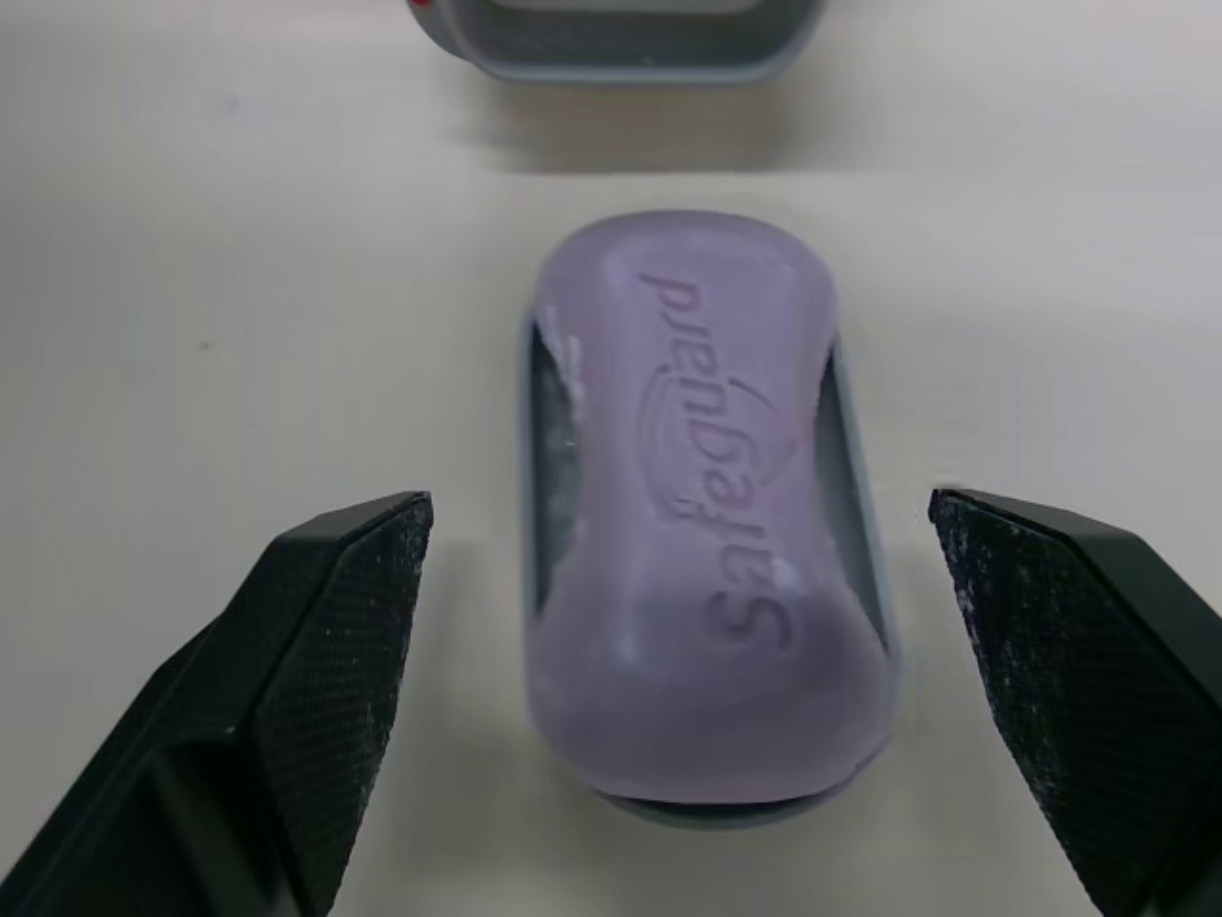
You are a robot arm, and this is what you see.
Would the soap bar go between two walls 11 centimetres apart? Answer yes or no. yes
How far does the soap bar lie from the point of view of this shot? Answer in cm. 9.1 centimetres
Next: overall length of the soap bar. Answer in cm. 9.0 centimetres
